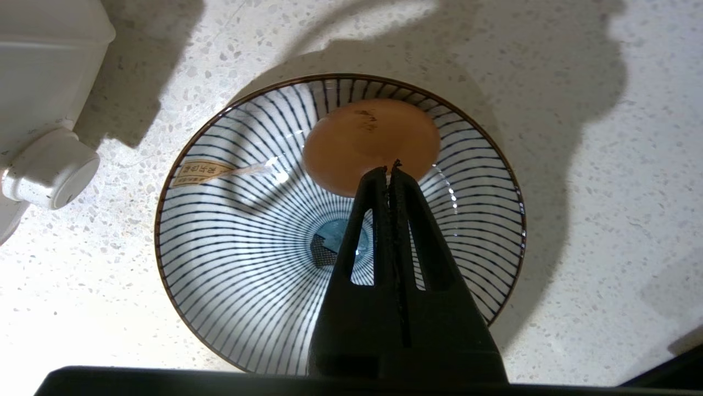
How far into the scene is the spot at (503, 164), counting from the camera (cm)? 16.1cm.
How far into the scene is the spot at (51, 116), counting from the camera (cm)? 12.6cm.
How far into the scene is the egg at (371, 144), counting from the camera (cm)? 13.4cm.
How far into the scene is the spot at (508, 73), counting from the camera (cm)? 17.6cm.
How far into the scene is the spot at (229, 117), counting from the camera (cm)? 14.9cm.
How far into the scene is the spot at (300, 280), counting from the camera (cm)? 21.0cm.
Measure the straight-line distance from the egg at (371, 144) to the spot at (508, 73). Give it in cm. 9.1cm.
